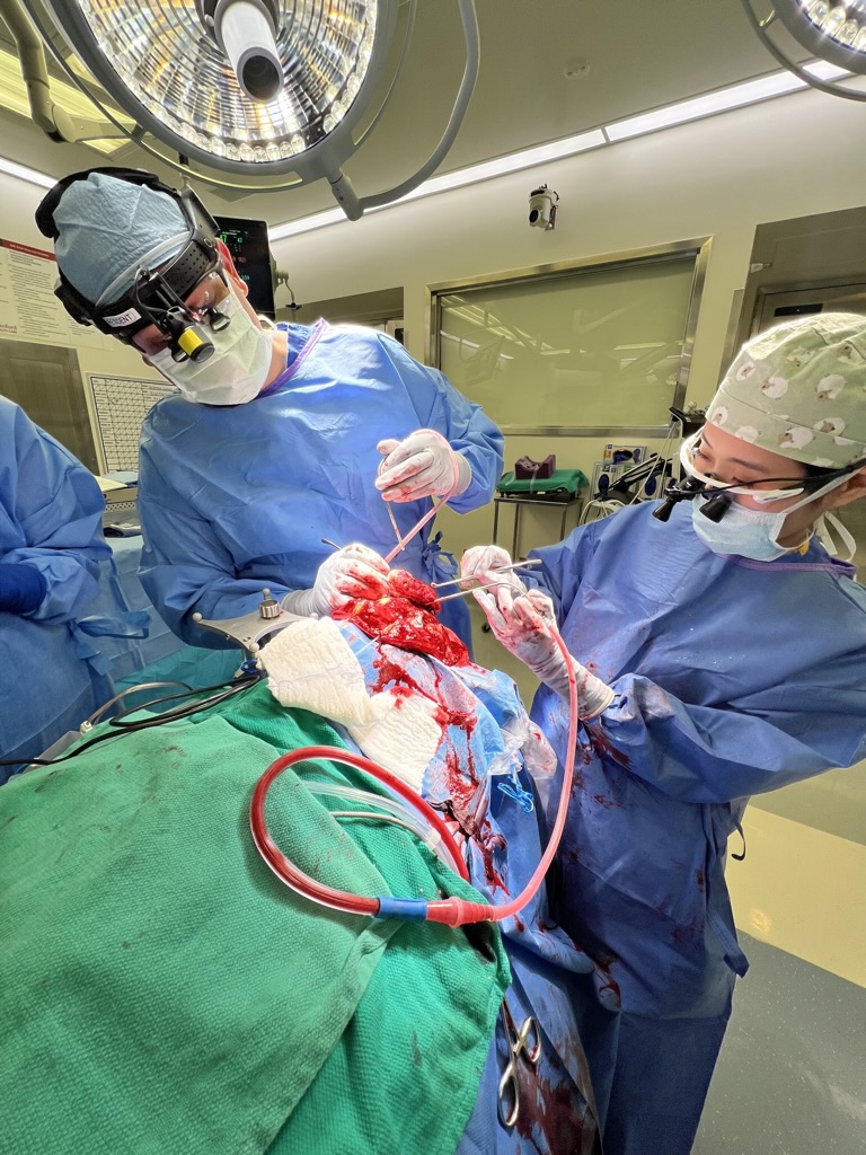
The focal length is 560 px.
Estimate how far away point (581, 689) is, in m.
0.706
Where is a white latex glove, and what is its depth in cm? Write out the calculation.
Position in the image: (540, 644)
Edges: (482, 589), (600, 712)
Apparent span = sqrt((600 - 482)^2 + (712 - 589)^2) = 170 px
Actual span ≈ 21.6 cm
Distance = focal length * actual span / apparent span = 560 * 21.6 / 170 = 71.2 cm
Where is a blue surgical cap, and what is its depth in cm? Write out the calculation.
Position in the image: (114, 235)
Edges: (56, 261), (178, 204)
Apparent span = sqrt((178 - 56)^2 + (261 - 204)^2) = 135 px
Actual span ≈ 16.5 cm
Distance = focal length * actual span / apparent span = 560 * 16.5 / 135 = 68.4 cm
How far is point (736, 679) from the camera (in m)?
0.706
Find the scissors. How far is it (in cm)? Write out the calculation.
Position in the image: (515, 1050)
Edges: (507, 1126), (528, 1015)
Apparent span = sqrt((528 - 507)^2 + (1126 - 1015)^2) = 113 px
Actual span ≈ 10.2 cm
Distance = focal length * actual span / apparent span = 560 * 10.2 / 113 = 50.5 cm
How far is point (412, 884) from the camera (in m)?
0.457
